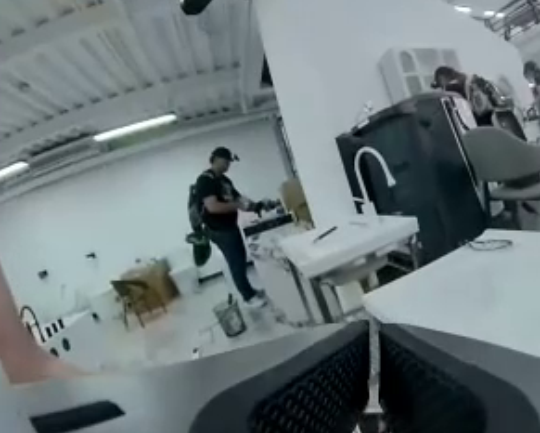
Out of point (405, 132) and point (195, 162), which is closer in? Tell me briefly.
Point (405, 132), it seems.

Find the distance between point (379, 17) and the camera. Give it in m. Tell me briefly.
I'd estimate 2.32 metres.

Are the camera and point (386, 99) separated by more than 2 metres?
yep

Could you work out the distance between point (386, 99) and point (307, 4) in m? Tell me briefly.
Roughly 1.20 metres.

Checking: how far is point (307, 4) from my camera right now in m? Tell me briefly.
Maybe 2.24 metres.

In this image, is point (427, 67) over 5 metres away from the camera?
nope

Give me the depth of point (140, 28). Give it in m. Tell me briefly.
I'd estimate 2.33 metres.

